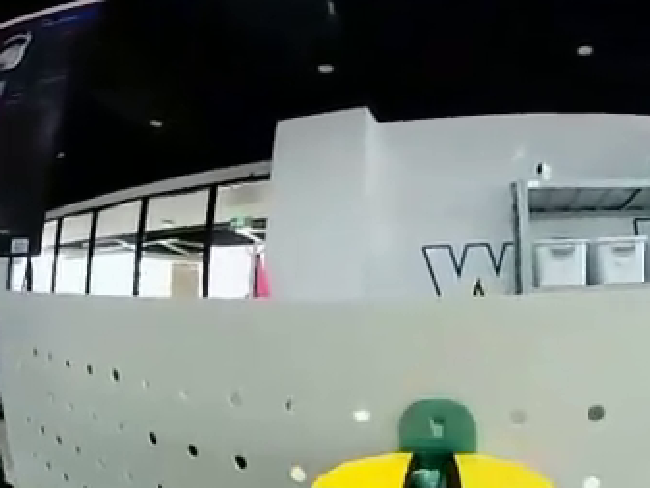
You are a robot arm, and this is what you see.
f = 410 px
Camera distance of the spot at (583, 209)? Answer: 2.19 m
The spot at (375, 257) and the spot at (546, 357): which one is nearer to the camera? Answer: the spot at (546, 357)
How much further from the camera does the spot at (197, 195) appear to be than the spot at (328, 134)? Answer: 1.29 m
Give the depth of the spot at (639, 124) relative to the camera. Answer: 2.19 m
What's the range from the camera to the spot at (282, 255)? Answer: 2.82 m
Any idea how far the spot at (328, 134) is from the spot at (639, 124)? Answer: 2.28 m
